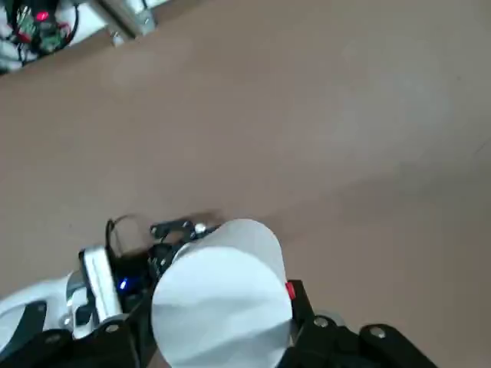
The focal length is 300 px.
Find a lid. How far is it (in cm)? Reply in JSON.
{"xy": [222, 295], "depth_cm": 11.7}
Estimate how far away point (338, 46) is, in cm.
48.1
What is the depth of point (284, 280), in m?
0.12
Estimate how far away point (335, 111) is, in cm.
48.1
